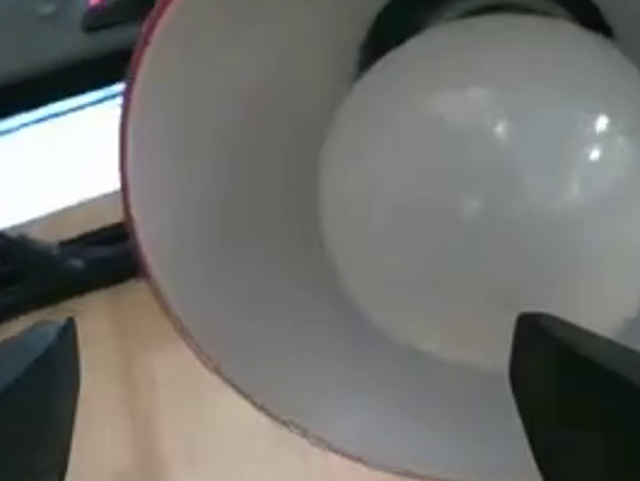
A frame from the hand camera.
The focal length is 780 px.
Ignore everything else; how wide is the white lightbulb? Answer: I'd estimate 6.1 centimeters.
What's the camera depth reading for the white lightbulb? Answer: About 12.2 centimeters from the camera.
